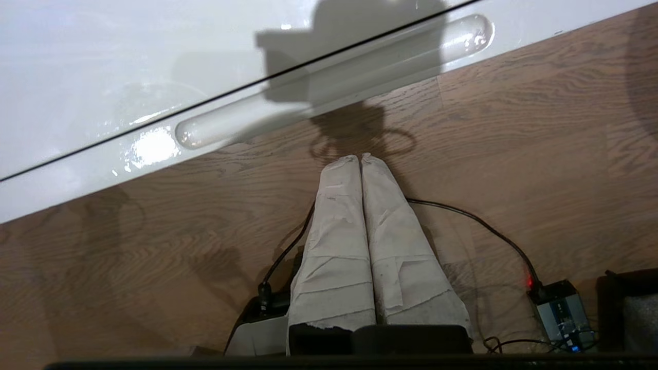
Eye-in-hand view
Question: What's the depth of the small box at pixel (560, 313) in this frame?
Answer: 0.799 m.

Question: What's the depth of the surface at (120, 242) in this frame?
Answer: 0.927 m.

Question: What's the depth of the surface at (39, 242) in this frame?
Answer: 0.963 m.

Question: What's the depth of the surface at (508, 144) in this frame?
Answer: 0.701 m.

